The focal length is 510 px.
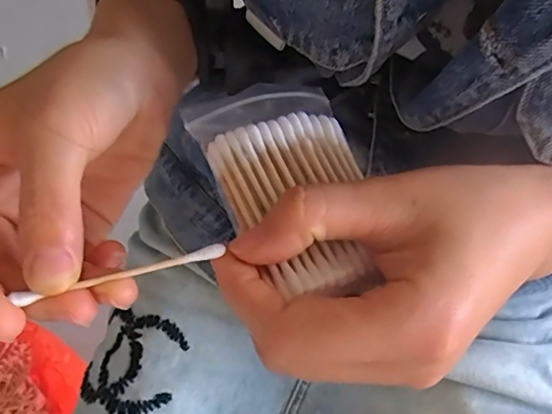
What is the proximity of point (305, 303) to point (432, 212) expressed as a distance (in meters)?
0.052

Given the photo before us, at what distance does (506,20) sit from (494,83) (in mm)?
23

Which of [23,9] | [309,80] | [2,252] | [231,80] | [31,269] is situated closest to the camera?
[31,269]

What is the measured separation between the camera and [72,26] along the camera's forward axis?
1877 millimetres

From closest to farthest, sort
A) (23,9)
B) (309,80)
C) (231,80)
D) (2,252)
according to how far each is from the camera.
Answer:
(2,252), (231,80), (309,80), (23,9)

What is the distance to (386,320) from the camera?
145 millimetres

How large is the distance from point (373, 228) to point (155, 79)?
12.3cm

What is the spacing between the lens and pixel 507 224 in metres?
0.175

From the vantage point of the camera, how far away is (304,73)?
13.09 inches

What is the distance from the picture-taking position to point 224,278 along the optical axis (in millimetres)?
169

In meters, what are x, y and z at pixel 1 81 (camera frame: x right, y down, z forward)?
(-0.885, -0.404, 1.693)

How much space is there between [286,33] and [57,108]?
0.113 metres

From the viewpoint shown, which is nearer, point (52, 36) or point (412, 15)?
point (412, 15)

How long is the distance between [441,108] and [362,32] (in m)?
0.050

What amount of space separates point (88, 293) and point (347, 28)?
0.152 metres

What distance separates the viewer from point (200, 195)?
1.244 feet

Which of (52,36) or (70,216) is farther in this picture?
(52,36)

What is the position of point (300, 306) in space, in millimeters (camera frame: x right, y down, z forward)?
(7, 30, 155)

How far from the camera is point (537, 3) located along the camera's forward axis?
0.167m

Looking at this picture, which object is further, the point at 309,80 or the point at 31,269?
the point at 309,80

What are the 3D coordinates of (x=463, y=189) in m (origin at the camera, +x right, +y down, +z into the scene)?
(0.065, -0.006, 0.176)

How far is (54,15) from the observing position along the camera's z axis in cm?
181.2

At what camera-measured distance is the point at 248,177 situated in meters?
0.194
